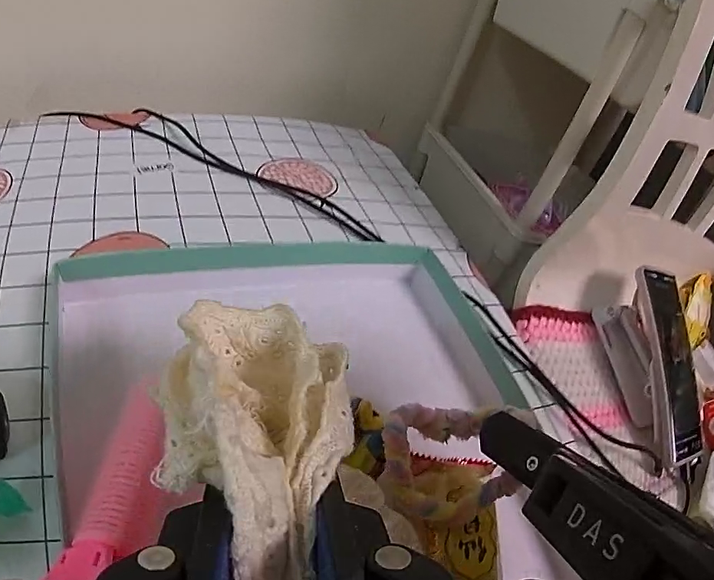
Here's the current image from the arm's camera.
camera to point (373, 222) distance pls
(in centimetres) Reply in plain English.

The range from the camera to point (373, 222) is 36.3 cm.

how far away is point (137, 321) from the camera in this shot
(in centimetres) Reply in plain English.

The camera sees point (137, 321) at a depth of 22.0 cm.

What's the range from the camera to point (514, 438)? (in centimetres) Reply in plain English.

Point (514, 438) appears at a camera distance of 15.7 cm.

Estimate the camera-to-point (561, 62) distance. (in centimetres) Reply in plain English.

The estimated depth of point (561, 62) from the camera is 36.5 cm.

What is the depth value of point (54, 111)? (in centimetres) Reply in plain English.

Looking through the camera, point (54, 111) is about 36.9 cm away.

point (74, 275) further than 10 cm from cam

Yes

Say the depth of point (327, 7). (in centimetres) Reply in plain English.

From the lens, point (327, 7) is about 41.5 cm away.

